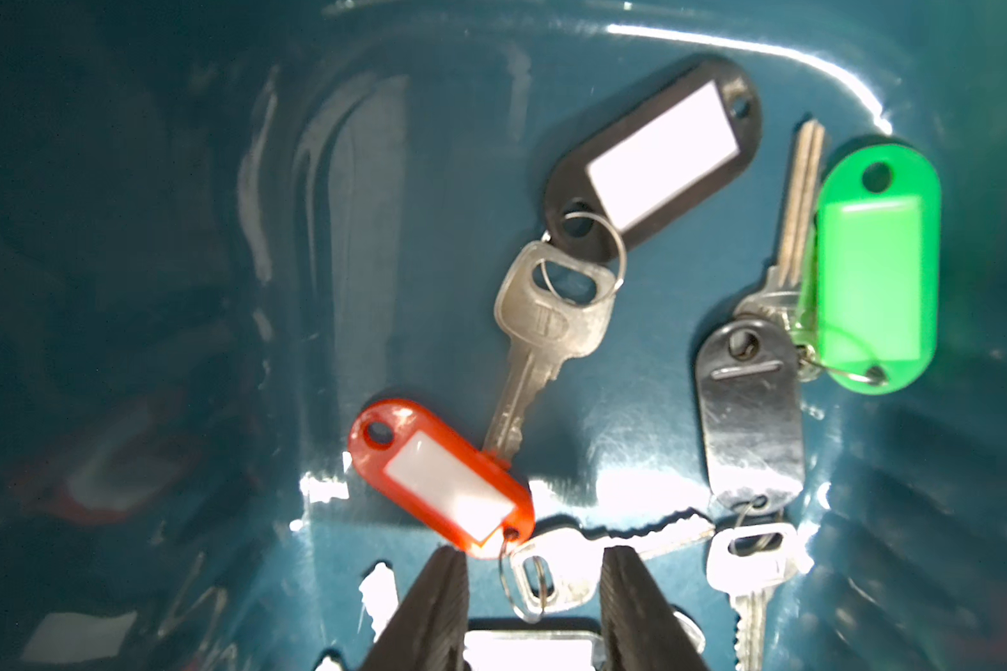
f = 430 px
Query: Which way in the image should the green-tagged key at pixel (878, 206) be dragged so it ends up nearer the red-tagged key at pixel (427, 469), left or right?
Result: Left.
Query: Rotate the picture 270 degrees clockwise. Does the red-tagged key at pixel (427, 469) end up above or below the green-tagged key at pixel (878, 206)?
Result: Below.
Query: If objects were handed over in order from the top of the image to the bottom, which of the red-tagged key at pixel (427, 469) or the black-tagged key at pixel (640, 174) would be handed over last?
Result: The red-tagged key.
